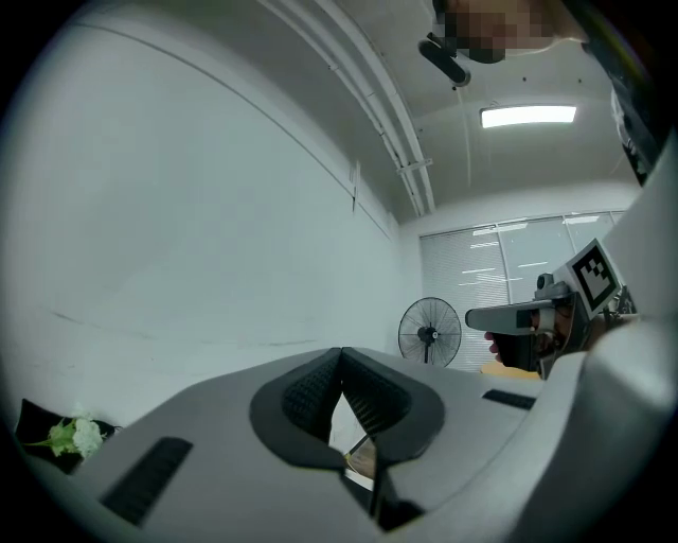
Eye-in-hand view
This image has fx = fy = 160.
How far away from the viewer does the spot at (341, 158) sit? Approximately 122 cm.
Compare the spot at (351, 223) with the spot at (378, 311): which one is closer to the camera? Going with the spot at (351, 223).
For my depth test, please say which of the spot at (210, 247) and the spot at (415, 164) is the farther object. The spot at (415, 164) is further.
nearer the camera? the spot at (452, 256) or the spot at (333, 187) It's the spot at (333, 187).
How far is it from the spot at (351, 223) over to the spot at (378, 311)? About 82 cm.
If I drew a straight line from the spot at (210, 247) to the spot at (452, 256), how long would it be? approx 244 cm
